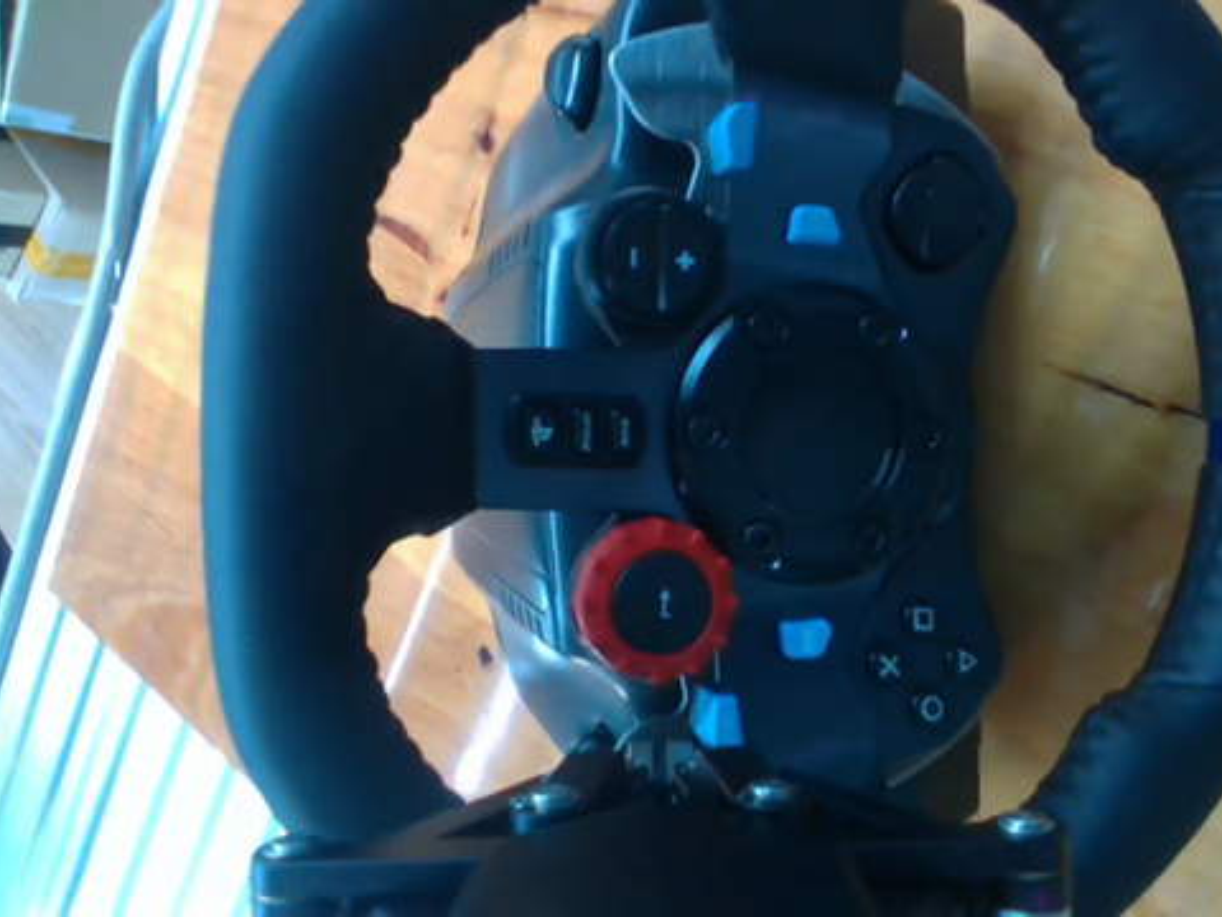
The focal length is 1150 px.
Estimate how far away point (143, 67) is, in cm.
60.9
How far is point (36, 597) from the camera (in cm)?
68.1
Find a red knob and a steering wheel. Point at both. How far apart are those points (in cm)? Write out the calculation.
Red knob: at (653, 599), depth ~ 25.3 cm
Steering wheel: at (352, 444), depth ~ 22.2 cm
Difference in the image plane ~ 6.7 cm
Depth difference = 25.3 - 22.2 = 3.1 cm
Straight-line distance = sqrt(difference in the image plane**2 + depth difference**2) = sqrt(6.7**2 + 3.1**2) = 7.4 cm
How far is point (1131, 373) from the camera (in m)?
0.381
